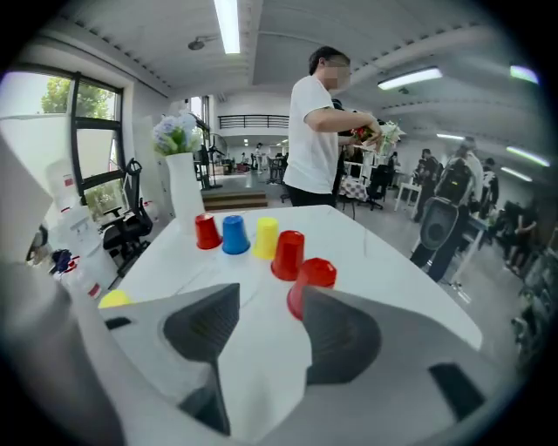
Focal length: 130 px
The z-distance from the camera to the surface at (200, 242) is 30.9 cm.
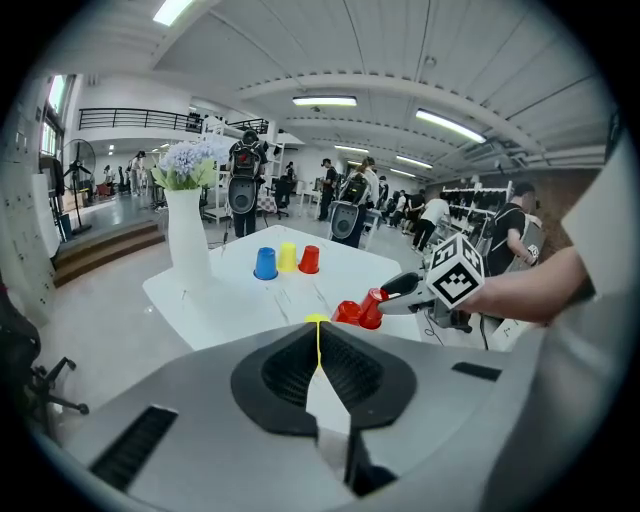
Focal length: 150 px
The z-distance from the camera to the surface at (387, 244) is 339.4 cm.
